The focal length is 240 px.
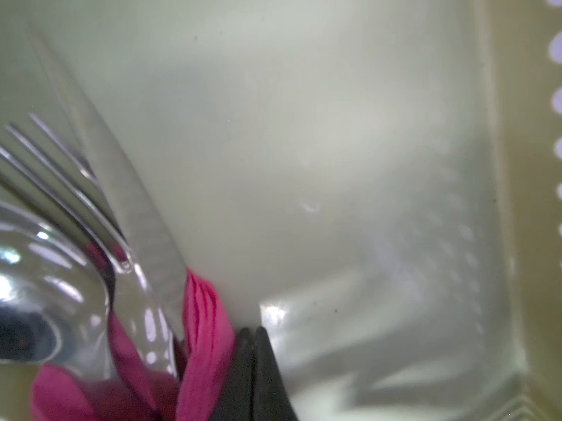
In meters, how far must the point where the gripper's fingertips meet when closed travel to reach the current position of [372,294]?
0.05

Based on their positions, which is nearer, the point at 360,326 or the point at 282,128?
the point at 282,128

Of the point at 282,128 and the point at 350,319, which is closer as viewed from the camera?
the point at 282,128

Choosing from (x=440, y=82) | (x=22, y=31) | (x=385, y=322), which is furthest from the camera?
(x=385, y=322)

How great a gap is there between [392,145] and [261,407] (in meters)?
0.09

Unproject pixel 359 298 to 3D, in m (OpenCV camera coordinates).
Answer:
(0.032, 0.034, 0.104)

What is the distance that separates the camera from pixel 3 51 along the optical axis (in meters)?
0.06

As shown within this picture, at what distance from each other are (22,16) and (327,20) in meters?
0.09

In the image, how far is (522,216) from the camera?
4.28 inches

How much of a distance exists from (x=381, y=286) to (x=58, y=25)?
13.8cm

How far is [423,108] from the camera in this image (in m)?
0.09

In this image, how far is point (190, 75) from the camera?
7.0 centimetres

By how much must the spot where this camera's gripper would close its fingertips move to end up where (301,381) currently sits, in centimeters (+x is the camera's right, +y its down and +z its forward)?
(2.0, 2.0, 1.1)

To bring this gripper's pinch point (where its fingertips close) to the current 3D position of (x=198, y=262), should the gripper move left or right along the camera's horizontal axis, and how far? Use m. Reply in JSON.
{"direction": "left", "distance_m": 0.018}

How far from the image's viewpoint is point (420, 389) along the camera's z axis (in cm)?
12.5

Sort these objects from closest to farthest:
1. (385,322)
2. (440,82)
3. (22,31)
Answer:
(22,31) → (440,82) → (385,322)

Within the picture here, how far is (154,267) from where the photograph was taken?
0.244ft

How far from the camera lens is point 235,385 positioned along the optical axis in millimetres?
66

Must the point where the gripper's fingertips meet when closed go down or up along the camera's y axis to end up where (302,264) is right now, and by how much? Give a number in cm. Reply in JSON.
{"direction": "up", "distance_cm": 3.0}

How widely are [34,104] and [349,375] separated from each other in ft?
0.49

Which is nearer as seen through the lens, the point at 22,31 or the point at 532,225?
the point at 22,31

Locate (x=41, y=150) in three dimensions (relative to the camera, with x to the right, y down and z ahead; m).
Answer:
(-0.070, -0.017, 0.062)

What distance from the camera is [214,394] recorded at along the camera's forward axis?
7.4 centimetres

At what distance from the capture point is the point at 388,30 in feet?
0.27

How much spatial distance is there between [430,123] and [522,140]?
1.37 inches

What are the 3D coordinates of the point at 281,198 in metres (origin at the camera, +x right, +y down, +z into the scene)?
(0.000, -0.004, 0.086)
